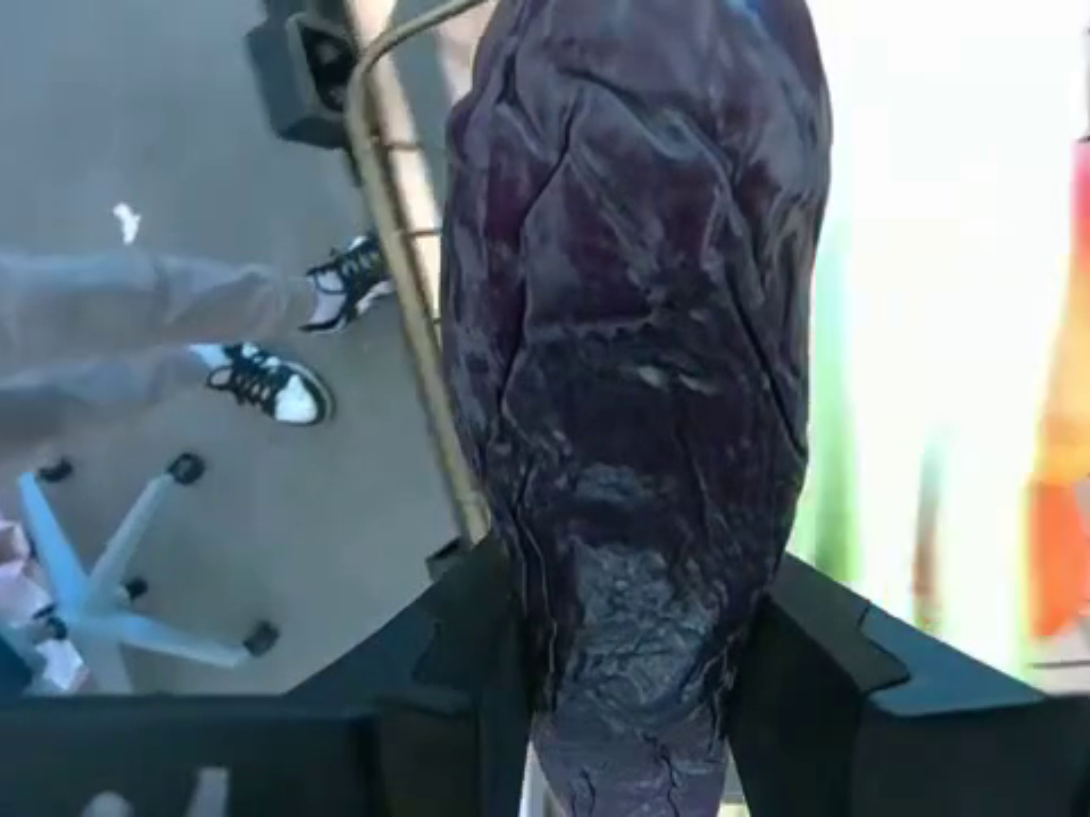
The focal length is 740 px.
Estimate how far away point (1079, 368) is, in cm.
19.7
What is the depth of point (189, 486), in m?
1.46
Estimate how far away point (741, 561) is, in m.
0.08
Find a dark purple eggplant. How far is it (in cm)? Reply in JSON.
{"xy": [639, 123], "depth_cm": 6.4}
